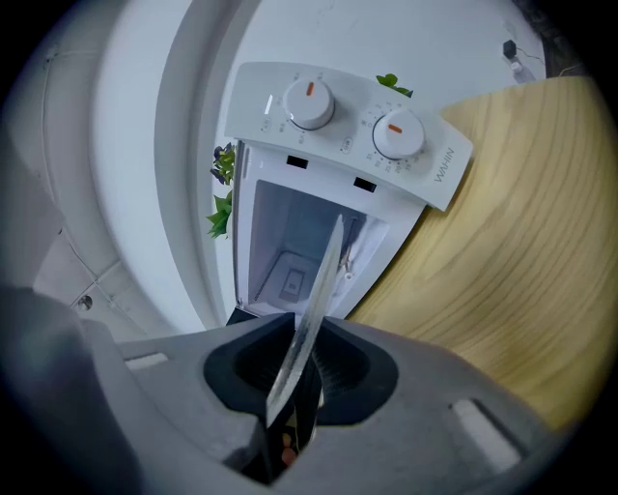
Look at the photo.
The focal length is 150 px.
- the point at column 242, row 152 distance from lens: 6.0 in
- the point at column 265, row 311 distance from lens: 12.6 in
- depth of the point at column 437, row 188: 4.4 in
